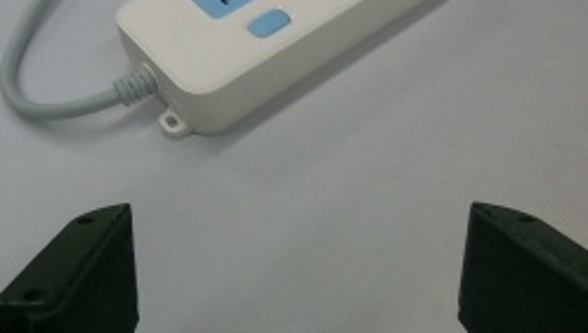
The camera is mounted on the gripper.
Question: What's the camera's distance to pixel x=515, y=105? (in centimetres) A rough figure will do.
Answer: 24

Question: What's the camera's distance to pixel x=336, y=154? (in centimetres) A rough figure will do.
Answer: 22

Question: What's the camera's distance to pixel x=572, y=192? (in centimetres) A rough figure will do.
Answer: 21

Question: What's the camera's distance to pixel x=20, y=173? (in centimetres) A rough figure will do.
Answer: 22

